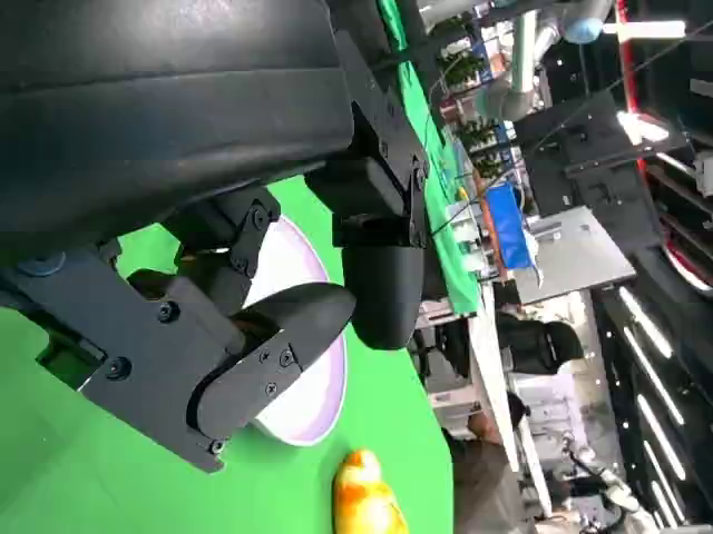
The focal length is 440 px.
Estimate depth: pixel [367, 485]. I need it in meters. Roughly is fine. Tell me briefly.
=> That's 0.4 meters.
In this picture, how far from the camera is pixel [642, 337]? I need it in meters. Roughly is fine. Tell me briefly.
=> It's 4.4 meters away.
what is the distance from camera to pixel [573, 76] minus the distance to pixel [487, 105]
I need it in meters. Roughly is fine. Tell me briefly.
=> The gap is 3.4 meters.
